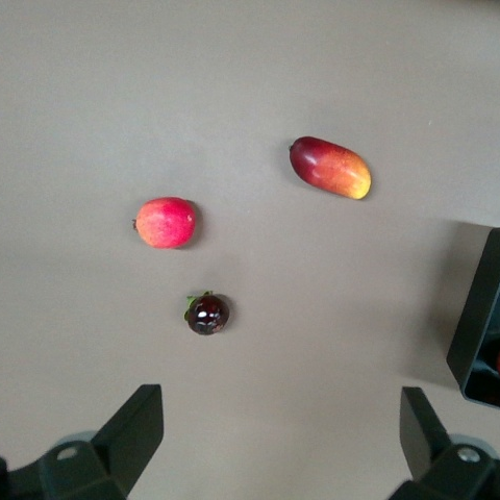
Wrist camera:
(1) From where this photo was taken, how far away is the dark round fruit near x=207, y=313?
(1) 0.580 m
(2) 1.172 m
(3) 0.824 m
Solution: 1
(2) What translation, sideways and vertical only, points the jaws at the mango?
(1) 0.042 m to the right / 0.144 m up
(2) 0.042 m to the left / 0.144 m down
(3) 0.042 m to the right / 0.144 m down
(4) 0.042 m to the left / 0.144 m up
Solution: 1
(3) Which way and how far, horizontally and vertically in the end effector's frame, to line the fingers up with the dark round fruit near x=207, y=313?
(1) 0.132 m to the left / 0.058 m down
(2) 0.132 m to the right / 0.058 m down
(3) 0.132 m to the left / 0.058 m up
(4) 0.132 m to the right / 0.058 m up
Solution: 1
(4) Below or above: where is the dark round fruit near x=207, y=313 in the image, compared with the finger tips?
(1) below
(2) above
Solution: 2
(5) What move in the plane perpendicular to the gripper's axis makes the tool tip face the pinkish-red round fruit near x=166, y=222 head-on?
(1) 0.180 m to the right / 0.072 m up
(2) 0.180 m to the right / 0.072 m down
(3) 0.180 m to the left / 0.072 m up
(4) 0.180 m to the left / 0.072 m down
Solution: 3
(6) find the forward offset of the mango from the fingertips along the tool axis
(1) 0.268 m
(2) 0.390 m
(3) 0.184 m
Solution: 2
